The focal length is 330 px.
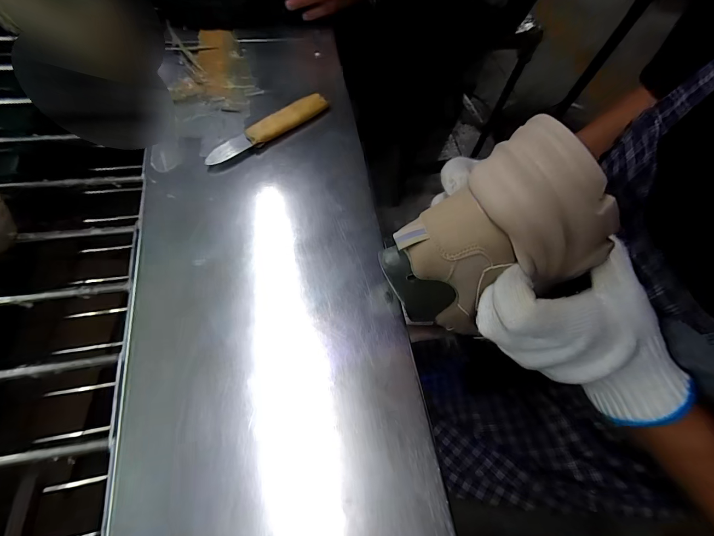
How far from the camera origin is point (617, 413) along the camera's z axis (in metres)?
0.257

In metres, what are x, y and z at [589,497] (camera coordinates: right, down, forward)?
(0.240, 0.237, 0.344)

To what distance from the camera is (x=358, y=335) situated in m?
0.295

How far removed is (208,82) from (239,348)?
0.336 m

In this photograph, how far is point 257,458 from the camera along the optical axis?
0.252 metres

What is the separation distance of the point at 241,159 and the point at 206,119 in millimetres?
80

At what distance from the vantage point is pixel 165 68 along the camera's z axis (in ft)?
1.354

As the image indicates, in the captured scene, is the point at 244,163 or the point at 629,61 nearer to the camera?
the point at 244,163

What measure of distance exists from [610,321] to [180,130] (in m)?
0.445

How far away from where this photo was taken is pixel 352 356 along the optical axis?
0.287m

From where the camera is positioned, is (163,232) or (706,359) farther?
(163,232)

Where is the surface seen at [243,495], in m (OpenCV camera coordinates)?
(-0.082, 0.165, 0.243)

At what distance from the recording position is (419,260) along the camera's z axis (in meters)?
0.249

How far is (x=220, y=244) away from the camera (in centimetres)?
32.4

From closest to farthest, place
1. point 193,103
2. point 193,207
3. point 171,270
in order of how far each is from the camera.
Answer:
1. point 171,270
2. point 193,207
3. point 193,103

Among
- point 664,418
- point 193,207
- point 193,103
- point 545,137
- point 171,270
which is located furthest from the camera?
point 193,103

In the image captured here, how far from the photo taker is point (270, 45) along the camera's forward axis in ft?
1.523

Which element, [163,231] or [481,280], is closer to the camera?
[481,280]

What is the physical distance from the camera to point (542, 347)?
0.766 feet

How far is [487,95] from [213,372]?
5.935ft

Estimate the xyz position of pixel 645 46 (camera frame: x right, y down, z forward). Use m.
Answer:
(1.241, -0.951, 1.435)

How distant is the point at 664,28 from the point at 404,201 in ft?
4.424

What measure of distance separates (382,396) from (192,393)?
15.3 cm
